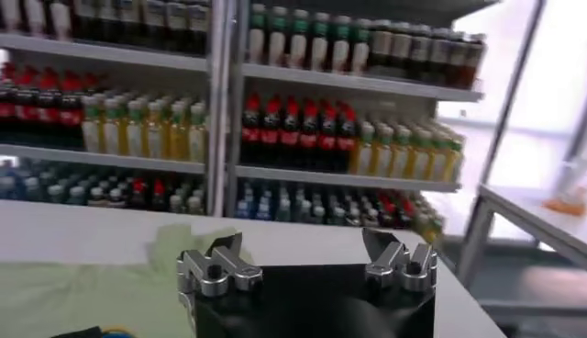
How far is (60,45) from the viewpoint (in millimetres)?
980

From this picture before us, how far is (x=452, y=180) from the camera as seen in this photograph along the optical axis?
1.13 meters

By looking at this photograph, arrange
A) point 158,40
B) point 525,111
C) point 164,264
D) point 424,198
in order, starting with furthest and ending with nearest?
point 525,111
point 424,198
point 158,40
point 164,264

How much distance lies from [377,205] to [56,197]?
4.101ft

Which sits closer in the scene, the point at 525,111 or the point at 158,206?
the point at 158,206

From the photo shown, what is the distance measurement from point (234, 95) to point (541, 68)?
5.020 ft

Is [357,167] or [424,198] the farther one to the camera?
[424,198]

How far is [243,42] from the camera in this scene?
88.3 centimetres

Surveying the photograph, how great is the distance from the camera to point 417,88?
103.6 cm

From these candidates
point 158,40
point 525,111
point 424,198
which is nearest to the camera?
point 158,40

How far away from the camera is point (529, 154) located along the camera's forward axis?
5.400 ft

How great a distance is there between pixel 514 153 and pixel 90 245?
1.89 meters

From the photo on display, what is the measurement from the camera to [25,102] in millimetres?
1035

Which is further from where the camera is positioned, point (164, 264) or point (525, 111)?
point (525, 111)

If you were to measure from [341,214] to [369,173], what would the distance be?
0.20 meters

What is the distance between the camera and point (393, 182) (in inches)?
44.46

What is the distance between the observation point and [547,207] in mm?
900

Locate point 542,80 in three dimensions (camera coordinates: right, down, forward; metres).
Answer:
(1.242, -0.454, 1.503)

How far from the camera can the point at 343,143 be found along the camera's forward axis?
1.08 m

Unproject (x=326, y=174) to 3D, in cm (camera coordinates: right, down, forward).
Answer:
(11.0, 1.7, 109.9)

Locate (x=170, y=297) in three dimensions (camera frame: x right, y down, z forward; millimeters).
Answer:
(-163, 163, 385)

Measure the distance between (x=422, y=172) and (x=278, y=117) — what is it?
0.57 meters

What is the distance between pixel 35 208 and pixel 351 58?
96.4 centimetres
